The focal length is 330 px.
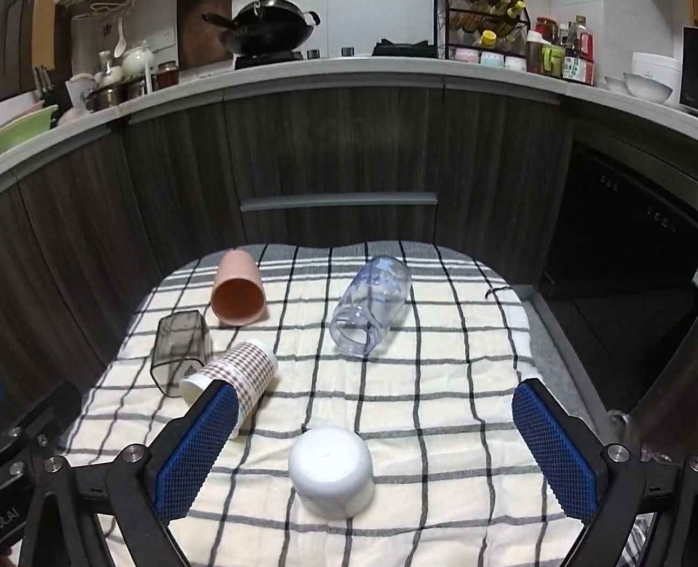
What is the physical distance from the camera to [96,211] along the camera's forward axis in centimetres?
74.8

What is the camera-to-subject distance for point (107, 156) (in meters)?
0.759

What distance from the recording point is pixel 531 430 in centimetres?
8.6

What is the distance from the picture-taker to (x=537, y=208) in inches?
36.30

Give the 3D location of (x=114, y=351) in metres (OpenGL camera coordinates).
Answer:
(-0.729, -0.205, -0.822)

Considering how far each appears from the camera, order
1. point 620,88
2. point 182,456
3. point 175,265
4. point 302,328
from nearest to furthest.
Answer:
point 182,456
point 302,328
point 620,88
point 175,265

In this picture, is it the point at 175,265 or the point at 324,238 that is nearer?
the point at 324,238

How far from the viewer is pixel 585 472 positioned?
54 mm

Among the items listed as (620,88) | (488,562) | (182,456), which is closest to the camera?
(182,456)

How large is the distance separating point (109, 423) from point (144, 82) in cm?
137.9

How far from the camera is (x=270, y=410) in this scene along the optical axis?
0.327m

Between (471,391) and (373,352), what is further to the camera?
(373,352)

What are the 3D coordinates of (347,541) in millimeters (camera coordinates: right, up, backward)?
(-6, -209, -210)

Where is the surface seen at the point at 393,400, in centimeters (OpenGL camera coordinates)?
(4.5, -12.2, -33.1)

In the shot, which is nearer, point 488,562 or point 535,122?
point 488,562

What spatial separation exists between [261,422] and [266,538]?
0.126m

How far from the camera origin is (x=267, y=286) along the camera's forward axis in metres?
0.510

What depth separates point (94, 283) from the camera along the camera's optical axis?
752 millimetres

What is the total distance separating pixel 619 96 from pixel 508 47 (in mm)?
635

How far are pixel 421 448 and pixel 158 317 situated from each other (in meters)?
0.419

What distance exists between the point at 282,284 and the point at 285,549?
376 millimetres

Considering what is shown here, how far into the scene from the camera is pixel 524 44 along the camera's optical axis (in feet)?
2.910

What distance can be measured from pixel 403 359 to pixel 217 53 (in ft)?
4.799
